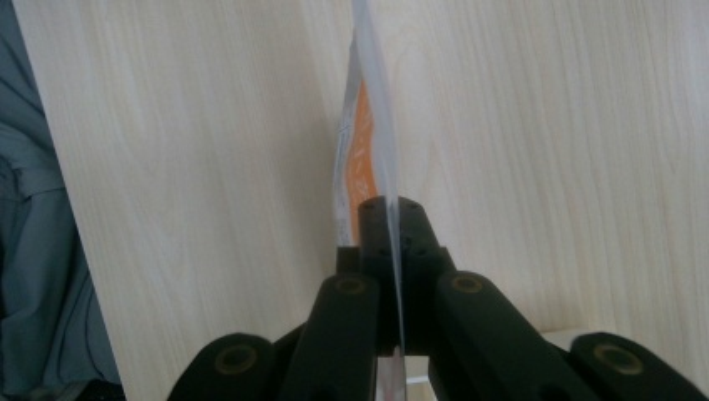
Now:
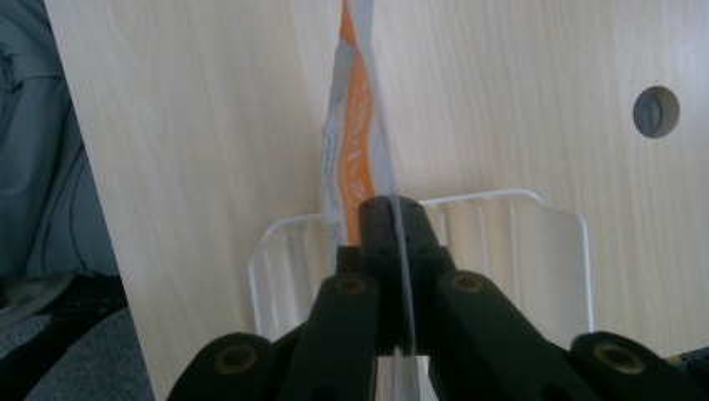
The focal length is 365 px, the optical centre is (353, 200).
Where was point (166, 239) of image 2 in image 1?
hidden
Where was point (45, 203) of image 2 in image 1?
[59, 317]
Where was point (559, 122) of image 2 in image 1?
[657, 231]
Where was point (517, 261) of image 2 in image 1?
out of view
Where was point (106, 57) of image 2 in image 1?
[112, 177]
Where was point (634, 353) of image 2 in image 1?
on the gripper
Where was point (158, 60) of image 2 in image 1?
[169, 178]
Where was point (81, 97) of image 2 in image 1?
[86, 223]
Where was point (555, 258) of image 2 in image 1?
out of view
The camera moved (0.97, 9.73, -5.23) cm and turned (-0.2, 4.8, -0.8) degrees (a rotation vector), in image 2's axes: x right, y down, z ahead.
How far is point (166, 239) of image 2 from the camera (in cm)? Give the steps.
Same point in image 1: hidden, so can't triangulate
Depth ≈ 31.2 cm
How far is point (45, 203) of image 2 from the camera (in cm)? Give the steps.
Same point in image 1: (59, 317)
Lens distortion: small
With the camera's turn undone = (59, 317) rotated by (0.2, -4.8, 0.8) degrees = (3, 320)
Shift in y = 320 - 203 = 117 px
Pixels from centre = 320 - 200 = 120 px
Depth = (focal length × move down - pixels from centre × move ahead) / shift = (365 × 9.73 - 120 × (-5.23)) / 117 = (3551.45 - (-627.6)) / 117 = 4179.05 / 117 = 35.7 cm
